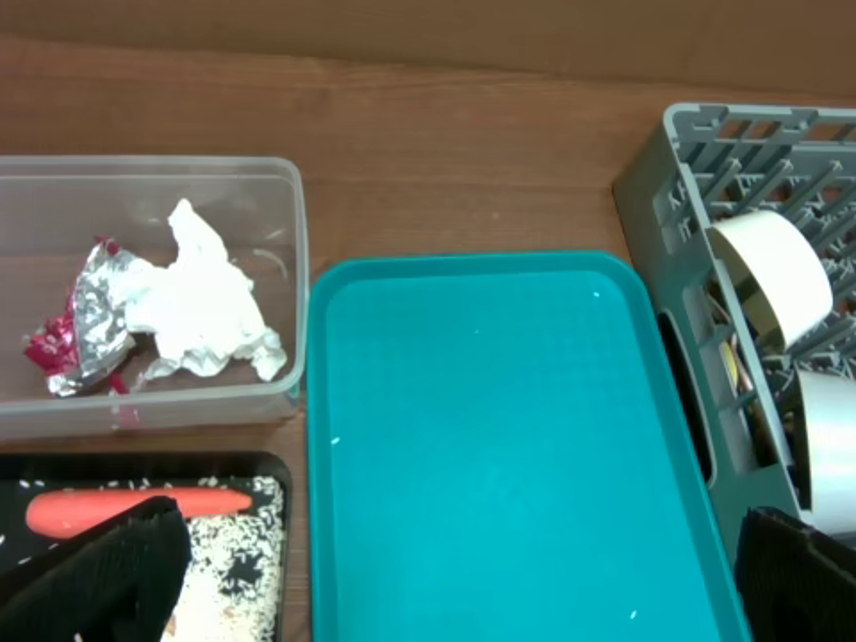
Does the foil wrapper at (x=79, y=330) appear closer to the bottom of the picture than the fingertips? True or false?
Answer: False
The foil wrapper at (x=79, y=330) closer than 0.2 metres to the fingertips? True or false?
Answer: False
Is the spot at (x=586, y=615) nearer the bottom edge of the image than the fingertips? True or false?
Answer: True
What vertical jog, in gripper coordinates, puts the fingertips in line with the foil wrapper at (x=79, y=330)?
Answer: 0.116 metres down
